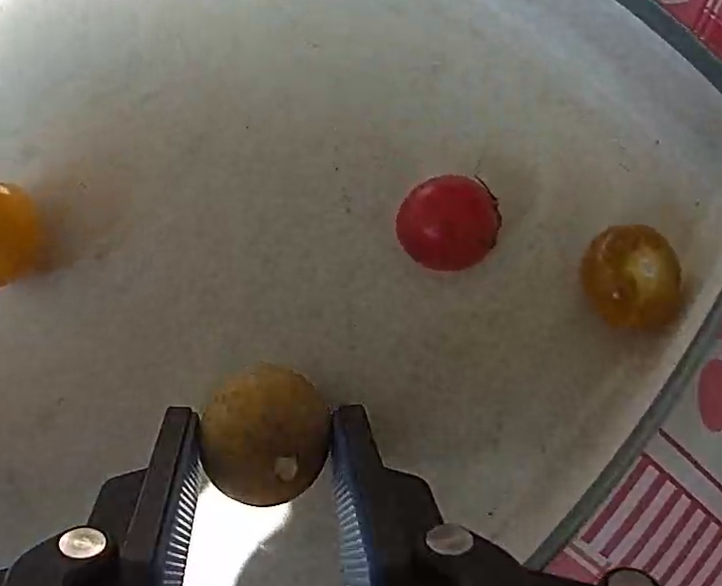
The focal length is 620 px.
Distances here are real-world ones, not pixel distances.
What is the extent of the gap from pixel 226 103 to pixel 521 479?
10.8 centimetres

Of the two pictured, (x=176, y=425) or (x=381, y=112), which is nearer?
(x=176, y=425)

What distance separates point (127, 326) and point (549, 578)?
10.2 cm

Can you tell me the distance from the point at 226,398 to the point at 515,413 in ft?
0.201

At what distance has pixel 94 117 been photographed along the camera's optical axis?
0.449ft

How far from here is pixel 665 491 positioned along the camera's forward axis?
12.8 cm

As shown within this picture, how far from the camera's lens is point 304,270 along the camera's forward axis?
0.132m

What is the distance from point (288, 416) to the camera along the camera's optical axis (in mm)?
110

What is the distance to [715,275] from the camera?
0.108m

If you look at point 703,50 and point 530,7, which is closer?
point 703,50

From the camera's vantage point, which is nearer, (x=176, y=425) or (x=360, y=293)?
(x=176, y=425)

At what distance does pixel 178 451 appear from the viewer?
0.327 feet

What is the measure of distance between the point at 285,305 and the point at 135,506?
5.8cm

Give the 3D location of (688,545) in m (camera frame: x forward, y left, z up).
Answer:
(0.126, -0.082, -0.061)

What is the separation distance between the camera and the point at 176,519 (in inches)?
3.34

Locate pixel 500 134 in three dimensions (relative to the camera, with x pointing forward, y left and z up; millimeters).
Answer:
(135, -33, 36)

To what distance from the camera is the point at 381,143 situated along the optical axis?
13.5cm

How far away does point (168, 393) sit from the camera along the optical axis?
0.130 metres

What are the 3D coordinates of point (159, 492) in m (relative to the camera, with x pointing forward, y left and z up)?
(0.087, 0.030, -0.031)

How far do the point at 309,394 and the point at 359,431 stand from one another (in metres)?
0.012

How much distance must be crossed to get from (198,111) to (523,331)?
8.9 cm
